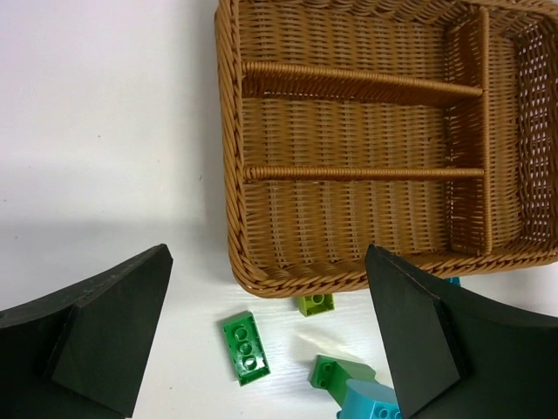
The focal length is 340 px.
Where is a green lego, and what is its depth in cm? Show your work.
Position in the image: (247, 353)
Opposite edges: (229, 353), (261, 343)
Size in pixels = √((261 - 229)² + (353 - 343)²) = 34 px
Real size ≈ 3.2 cm
Depth = focal length · real size / size in pixels = 340 · 3.2 / 34 = 32.0 cm
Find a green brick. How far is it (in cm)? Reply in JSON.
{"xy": [332, 373], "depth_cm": 35.3}
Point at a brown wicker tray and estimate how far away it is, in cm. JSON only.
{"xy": [390, 124], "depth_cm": 37.7}
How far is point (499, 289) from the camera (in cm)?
43.3
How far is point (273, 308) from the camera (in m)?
0.345
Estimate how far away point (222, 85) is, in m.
0.272
